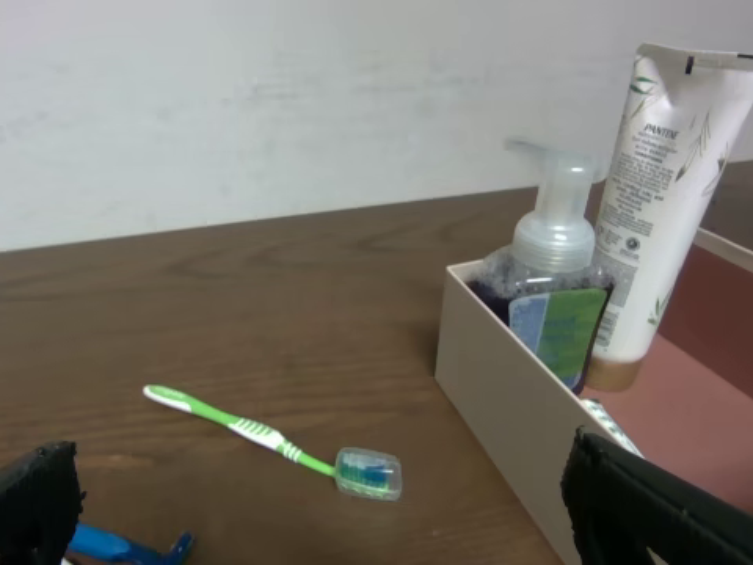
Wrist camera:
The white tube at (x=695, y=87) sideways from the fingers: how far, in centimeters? 19.3 right
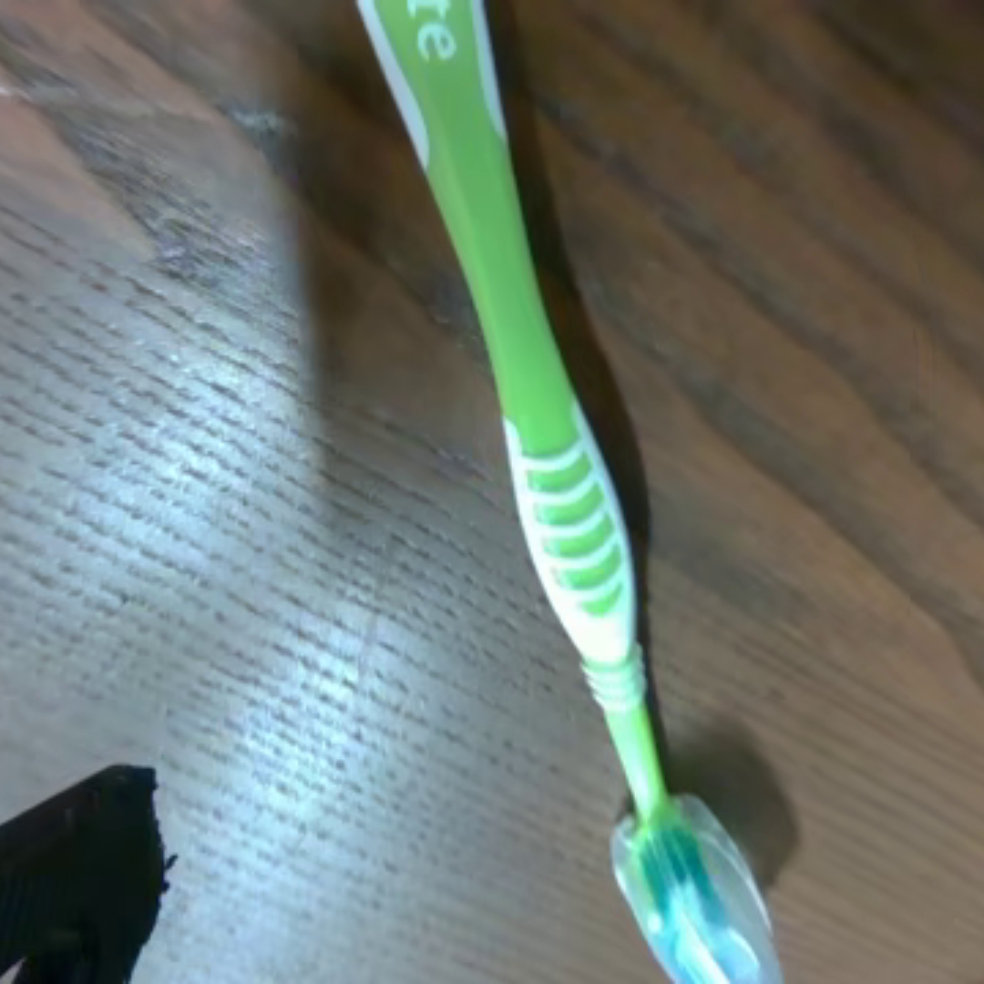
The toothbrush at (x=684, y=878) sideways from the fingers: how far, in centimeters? 2.0 right
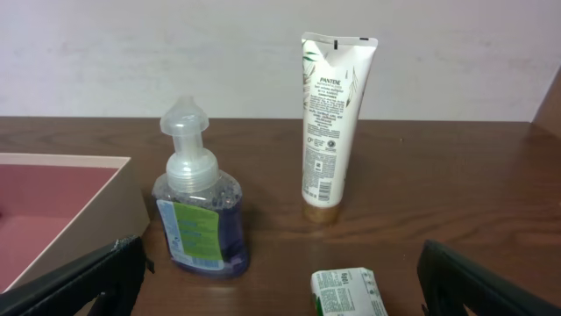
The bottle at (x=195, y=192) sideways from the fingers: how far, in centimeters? 6.6 left
